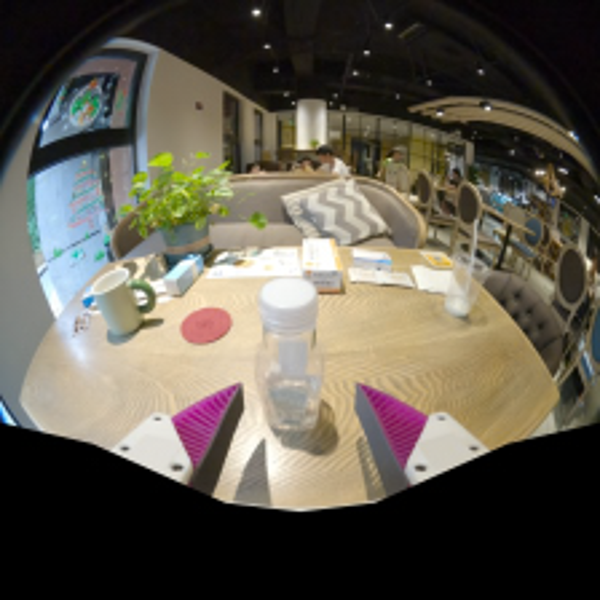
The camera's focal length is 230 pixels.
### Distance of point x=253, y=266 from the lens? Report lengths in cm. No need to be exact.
53 cm

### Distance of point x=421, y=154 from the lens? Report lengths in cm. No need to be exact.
488 cm

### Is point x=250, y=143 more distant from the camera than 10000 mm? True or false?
False

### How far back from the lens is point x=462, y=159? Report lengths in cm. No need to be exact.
437 cm

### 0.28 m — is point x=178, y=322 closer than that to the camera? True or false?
False

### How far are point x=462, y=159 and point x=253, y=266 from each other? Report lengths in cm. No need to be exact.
712 cm

